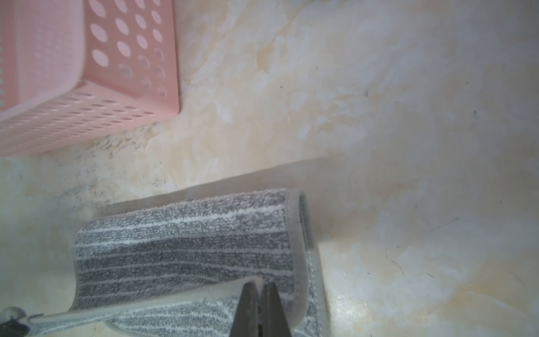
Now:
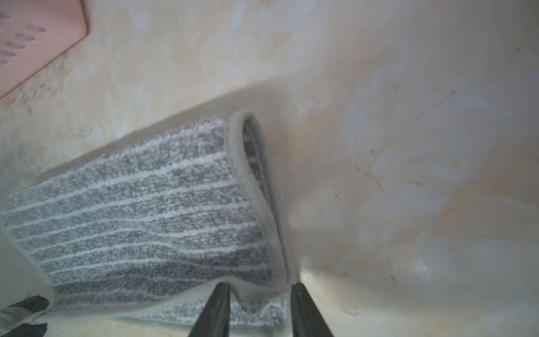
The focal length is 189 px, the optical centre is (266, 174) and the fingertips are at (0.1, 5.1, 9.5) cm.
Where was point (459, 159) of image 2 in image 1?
[461, 264]
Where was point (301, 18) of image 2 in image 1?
[351, 146]
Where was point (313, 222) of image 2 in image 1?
[348, 290]
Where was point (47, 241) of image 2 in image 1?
[102, 263]
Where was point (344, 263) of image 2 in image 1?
[371, 327]
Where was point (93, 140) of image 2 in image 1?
[165, 190]
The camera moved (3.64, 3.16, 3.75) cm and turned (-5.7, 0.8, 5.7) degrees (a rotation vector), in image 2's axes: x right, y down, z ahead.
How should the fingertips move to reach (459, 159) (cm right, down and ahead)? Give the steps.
Match in image 1: (461, 264)
Lens distortion: small, but non-square pixels can throw off triangulation
Estimated depth: about 7.5 cm
Right of the camera = (x - centre x) * depth / focal length = (459 - 266) * 7.5 / 189 = 7.7 cm
Down from the camera = (y - centre y) * depth / focal length = (159 - 174) * 7.5 / 189 = -0.6 cm
Offset = (right, down, depth) - fingertips = (7.7, -0.6, 7.5) - (0.1, 5.1, 9.5) = (7.6, -5.7, -2.0) cm
If I closed now, would that point be between the fingertips? no
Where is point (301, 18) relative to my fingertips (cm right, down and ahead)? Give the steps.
Match in image 1: (351, 146)
Lens distortion: small
With the camera's turn undone = (351, 146) rotated by (5.7, -0.8, -5.7) degrees = (346, 118)
Shift in y = 118 - 18 = 100 px
Pixels from centre = 118 - 174 = -56 px
Depth = (focal length * move down - pixels from centre * move ahead) / shift = (189 * 3.16 - (-56) * 3.75) / 100 = (597.24 - (-210)) / 100 = 807.24 / 100 = 8.1 cm
Right of the camera: about 1.5 cm
Down from the camera: about -6.2 cm
Offset = (right, down, depth) - fingertips = (1.5, -6.2, 8.1) - (0.1, 5.1, 9.5) = (1.4, -11.3, -1.4) cm
If I closed now, would that point be between the fingertips? no
